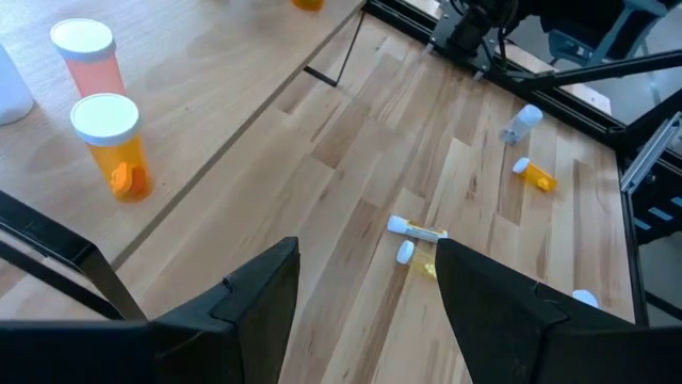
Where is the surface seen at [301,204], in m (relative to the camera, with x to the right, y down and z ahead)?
(-0.049, 0.011, 0.401)

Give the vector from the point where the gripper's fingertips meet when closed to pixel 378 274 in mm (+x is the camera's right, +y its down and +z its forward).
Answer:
(30, 70, 275)

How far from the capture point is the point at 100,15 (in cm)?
26.3

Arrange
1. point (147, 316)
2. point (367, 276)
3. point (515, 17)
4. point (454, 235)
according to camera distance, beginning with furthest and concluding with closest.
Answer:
1. point (515, 17)
2. point (454, 235)
3. point (367, 276)
4. point (147, 316)

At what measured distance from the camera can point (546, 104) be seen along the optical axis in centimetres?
65.3

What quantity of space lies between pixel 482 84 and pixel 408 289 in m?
0.447

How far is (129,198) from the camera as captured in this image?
0.195m

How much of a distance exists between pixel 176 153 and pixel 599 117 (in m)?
0.765

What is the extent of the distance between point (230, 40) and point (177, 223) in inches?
7.26

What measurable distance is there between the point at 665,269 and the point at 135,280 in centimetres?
241.3

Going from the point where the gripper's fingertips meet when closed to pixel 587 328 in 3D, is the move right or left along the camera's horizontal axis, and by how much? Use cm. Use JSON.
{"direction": "right", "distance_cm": 3.0}

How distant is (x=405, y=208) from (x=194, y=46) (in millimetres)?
294

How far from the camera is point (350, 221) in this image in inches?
16.08

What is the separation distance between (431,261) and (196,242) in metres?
0.262

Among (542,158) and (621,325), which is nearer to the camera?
(621,325)

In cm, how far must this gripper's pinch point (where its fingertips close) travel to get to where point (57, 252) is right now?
13.6

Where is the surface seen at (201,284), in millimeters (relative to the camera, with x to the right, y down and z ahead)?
(-134, 85, 326)

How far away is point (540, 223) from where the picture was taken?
1.642 feet

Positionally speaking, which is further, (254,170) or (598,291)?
(598,291)

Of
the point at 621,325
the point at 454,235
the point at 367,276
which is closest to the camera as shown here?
the point at 621,325

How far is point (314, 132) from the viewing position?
46.3 centimetres

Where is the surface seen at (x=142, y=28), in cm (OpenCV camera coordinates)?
(-15.8, -13.1, 26.9)

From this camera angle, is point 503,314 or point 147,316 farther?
point 147,316

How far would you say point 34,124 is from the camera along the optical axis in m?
0.204

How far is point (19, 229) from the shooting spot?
14.5cm

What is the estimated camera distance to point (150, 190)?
202 millimetres

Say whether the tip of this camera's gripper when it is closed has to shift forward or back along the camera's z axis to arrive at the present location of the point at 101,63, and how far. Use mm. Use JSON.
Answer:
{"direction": "forward", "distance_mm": 68}
